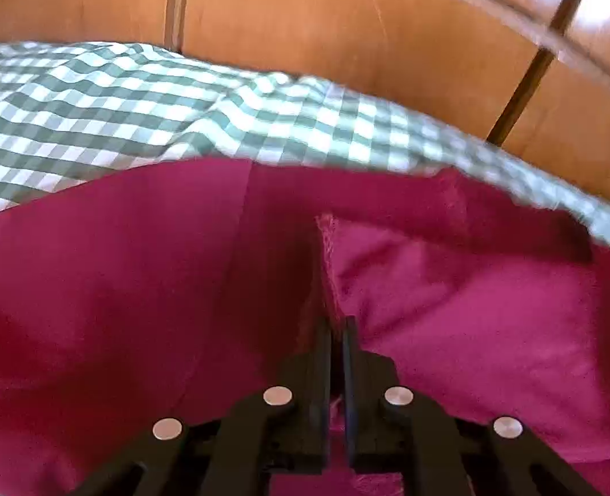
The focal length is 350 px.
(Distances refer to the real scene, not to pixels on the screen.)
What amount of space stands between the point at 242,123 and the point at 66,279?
0.157 meters

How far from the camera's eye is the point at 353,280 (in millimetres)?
147

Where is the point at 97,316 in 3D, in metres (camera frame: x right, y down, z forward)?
(-0.083, 0.027, 0.121)

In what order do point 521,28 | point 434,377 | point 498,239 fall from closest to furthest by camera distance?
point 434,377, point 498,239, point 521,28

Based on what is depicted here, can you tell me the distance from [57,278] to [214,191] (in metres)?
0.085

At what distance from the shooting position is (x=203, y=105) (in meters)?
0.238

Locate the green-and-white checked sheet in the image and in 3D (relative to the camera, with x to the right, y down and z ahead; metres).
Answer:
[72,103], at (-0.188, -0.113, 0.218)

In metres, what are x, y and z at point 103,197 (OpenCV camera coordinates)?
(-0.099, -0.024, 0.150)

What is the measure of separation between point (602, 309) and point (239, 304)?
0.214 m

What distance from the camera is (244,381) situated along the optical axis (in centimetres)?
11.9

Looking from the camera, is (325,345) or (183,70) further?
(183,70)

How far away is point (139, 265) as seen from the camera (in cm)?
13.7

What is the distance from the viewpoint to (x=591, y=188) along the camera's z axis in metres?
0.366

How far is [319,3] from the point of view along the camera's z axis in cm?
28.2

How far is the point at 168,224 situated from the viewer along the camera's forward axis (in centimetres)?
14.9

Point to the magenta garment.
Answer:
(473, 315)

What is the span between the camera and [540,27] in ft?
0.802

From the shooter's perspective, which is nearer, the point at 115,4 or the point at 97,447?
the point at 97,447

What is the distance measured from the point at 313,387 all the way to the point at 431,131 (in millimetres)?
258
